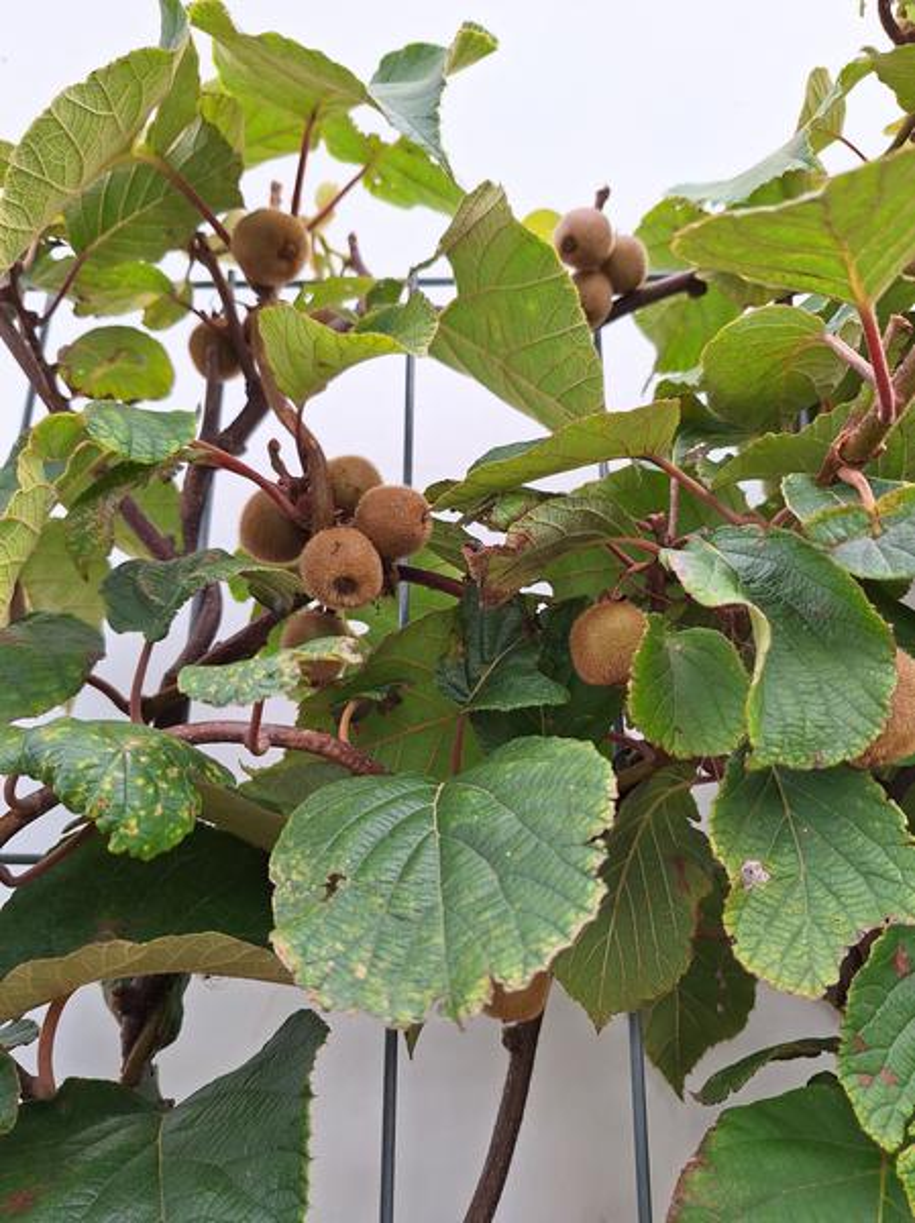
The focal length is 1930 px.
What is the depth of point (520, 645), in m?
1.065
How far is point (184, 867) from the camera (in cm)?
105.9
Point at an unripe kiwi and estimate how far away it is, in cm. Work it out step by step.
Pixel: (606, 641)
Endpoints: (585, 681), (626, 602)
Apparent size = sqrt((626 - 585)^2 + (681 - 602)^2) = 89 px
Actual size ≈ 4.5 cm
Distance = focal length * actual size / apparent size = 1930 * 4.5 / 89 = 97.6 cm
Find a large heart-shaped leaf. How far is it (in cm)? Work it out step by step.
Pixel: (443, 881)
Endpoints: (280, 950), (610, 804)
Apparent size = sqrt((610 - 280)^2 + (950 - 804)^2) = 361 px
Actual size ≈ 16.1 cm
Distance = focal length * actual size / apparent size = 1930 * 16.1 / 361 = 86.1 cm
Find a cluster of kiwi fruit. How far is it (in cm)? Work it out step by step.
Pixel: (600, 259)
Endpoints: (577, 208), (612, 304)
Apparent size = sqrt((612 - 577)^2 + (304 - 208)^2) = 102 px
Actual size ≈ 6.8 cm
Distance = focal length * actual size / apparent size = 1930 * 6.8 / 102 = 128.7 cm
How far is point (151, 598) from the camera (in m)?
1.081
